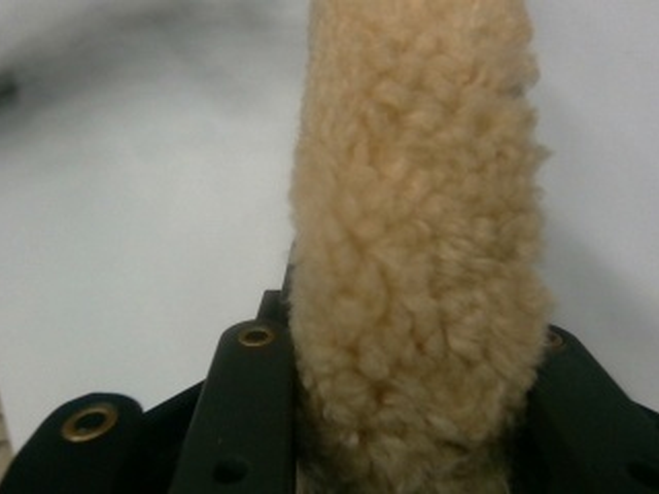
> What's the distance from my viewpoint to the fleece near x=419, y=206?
~7.2cm
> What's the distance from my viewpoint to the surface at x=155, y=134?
~24.1cm
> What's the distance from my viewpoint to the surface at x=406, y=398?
~7.0cm
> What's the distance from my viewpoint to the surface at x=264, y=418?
~6.0cm
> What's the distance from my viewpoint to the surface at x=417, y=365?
~7.0cm
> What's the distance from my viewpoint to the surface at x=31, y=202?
~23.2cm
